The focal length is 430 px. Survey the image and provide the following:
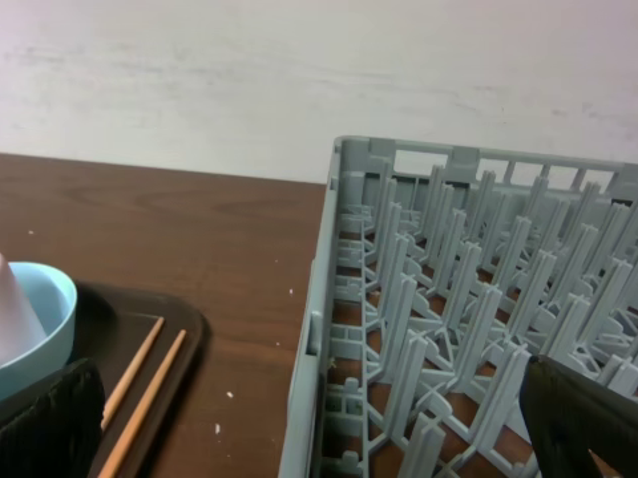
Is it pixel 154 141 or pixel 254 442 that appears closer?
pixel 254 442

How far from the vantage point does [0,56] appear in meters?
0.557

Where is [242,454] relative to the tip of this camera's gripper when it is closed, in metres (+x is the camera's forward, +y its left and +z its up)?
(0.162, 0.042, -0.095)

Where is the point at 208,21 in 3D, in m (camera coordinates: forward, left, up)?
(0.524, 0.137, 0.269)

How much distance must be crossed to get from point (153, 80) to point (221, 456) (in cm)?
48.4

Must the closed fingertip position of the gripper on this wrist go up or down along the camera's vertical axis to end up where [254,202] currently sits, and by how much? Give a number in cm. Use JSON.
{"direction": "up", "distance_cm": 8.1}

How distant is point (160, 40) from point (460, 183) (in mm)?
412

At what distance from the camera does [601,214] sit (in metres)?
0.453

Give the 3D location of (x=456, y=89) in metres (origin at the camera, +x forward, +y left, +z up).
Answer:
(0.547, -0.173, 0.188)

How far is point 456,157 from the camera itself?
49.0cm

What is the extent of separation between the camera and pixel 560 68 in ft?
1.740

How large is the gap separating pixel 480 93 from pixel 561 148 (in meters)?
0.134

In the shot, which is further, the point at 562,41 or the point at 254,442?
the point at 562,41

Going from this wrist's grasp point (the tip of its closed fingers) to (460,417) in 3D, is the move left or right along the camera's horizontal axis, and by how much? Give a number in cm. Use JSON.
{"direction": "right", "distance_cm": 9.8}

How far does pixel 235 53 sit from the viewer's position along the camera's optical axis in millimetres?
539

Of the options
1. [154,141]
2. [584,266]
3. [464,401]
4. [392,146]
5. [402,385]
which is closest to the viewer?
[402,385]

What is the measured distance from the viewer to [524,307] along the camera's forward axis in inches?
13.28

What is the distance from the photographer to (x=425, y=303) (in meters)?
0.374

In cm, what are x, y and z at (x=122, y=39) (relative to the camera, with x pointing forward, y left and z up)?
(53.8, 25.1, 25.6)

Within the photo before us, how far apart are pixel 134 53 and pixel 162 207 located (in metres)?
0.212

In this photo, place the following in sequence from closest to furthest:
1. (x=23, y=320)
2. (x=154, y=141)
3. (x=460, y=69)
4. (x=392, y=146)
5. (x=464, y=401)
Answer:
(x=23, y=320)
(x=464, y=401)
(x=392, y=146)
(x=460, y=69)
(x=154, y=141)

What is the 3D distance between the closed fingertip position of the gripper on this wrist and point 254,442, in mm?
195

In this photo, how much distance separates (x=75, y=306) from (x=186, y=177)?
0.337 metres

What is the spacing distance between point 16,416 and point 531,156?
1.721 ft

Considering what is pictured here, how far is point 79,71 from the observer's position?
560mm

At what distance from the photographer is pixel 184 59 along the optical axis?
0.546 m

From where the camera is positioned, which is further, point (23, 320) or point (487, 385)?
point (487, 385)
